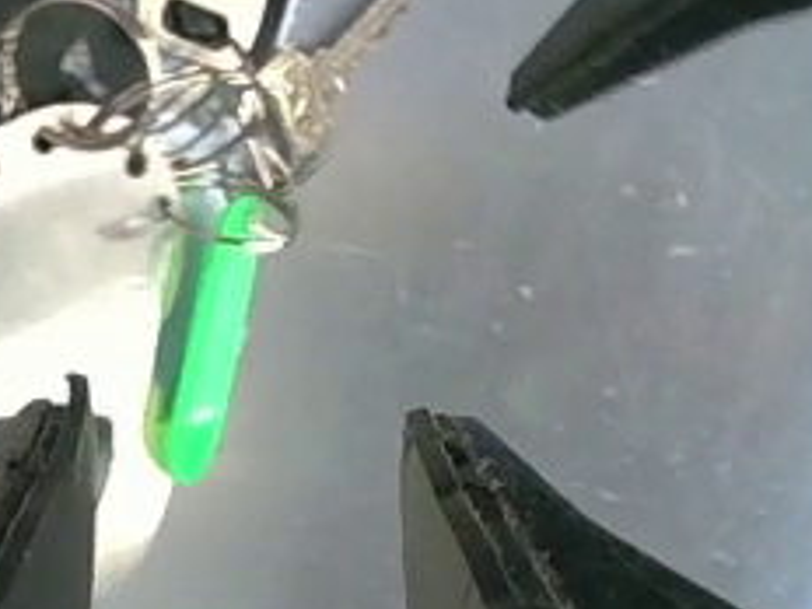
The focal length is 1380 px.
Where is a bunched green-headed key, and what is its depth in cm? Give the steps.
Location: (204, 341)
Edge pixels: (177, 480), (222, 211)
Apparent size = sqrt((222 - 177)^2 + (480 - 211)^2) = 273 px
Real size ≈ 4.5 cm
Distance from the camera = focal length * real size / apparent size = 1380 * 4.5 / 273 = 22.7 cm
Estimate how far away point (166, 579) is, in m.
0.24
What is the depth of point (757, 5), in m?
0.14
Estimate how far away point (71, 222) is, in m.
0.21
